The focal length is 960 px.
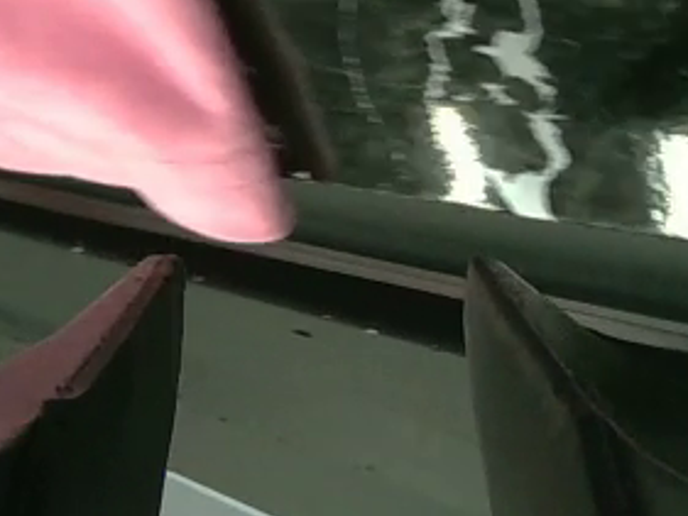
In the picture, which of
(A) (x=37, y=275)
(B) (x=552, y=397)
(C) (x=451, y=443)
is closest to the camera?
(B) (x=552, y=397)

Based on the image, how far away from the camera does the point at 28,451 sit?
7.9cm

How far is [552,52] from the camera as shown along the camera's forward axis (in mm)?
140

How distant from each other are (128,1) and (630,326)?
0.111 meters

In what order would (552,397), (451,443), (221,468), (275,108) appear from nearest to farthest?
(552,397)
(275,108)
(451,443)
(221,468)

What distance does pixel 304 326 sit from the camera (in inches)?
9.44

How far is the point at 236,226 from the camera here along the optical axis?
19.7cm

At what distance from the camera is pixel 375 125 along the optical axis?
6.84 inches

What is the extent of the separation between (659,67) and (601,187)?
2.7 cm

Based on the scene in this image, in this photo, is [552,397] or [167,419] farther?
[167,419]

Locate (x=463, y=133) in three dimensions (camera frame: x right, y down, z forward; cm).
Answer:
(2.0, -2.1, 16.3)

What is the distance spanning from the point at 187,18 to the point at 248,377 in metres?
0.134

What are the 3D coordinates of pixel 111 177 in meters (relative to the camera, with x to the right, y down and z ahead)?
(-0.051, -0.018, 0.208)

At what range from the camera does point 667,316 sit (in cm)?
17.6

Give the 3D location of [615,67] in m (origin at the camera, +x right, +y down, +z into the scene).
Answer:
(0.039, -0.027, 0.136)

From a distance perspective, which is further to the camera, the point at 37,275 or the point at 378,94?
the point at 37,275

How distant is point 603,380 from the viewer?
9.7 centimetres

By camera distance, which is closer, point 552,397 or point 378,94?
point 552,397

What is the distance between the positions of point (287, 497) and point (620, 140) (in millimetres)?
213

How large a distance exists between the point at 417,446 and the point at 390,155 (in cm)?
9.7

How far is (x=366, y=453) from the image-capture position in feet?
0.877

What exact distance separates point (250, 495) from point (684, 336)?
0.205 meters

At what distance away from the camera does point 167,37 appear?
0.170 metres
